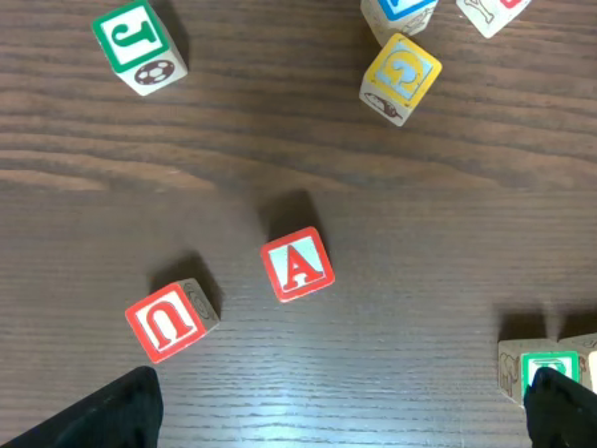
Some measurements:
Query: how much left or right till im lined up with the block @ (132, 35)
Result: Left 10.2 centimetres.
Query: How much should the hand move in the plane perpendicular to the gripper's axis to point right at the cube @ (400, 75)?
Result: Right 3.1 centimetres, up 5.1 centimetres.
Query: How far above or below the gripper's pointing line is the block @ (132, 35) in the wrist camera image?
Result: Up 7.0 centimetres.
